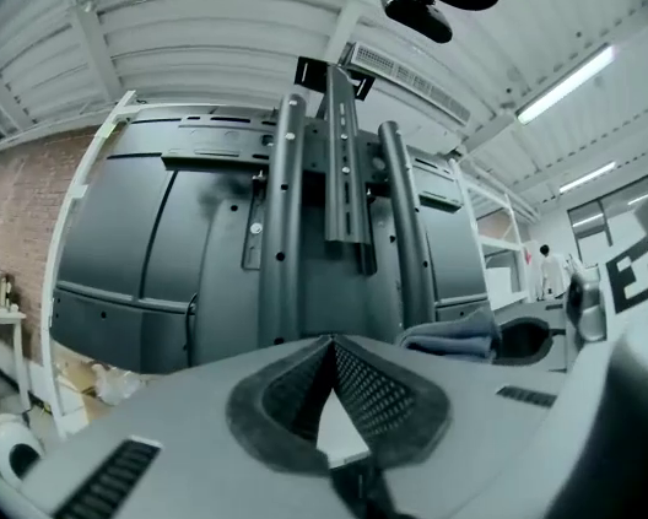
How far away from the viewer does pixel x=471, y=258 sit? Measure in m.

0.485m

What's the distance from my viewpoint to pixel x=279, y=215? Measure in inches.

8.4in

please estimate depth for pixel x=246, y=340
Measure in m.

0.249m

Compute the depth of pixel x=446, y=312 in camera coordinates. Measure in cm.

36.6cm

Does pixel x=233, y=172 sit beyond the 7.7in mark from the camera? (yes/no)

Yes

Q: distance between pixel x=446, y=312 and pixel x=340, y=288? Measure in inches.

10.3in

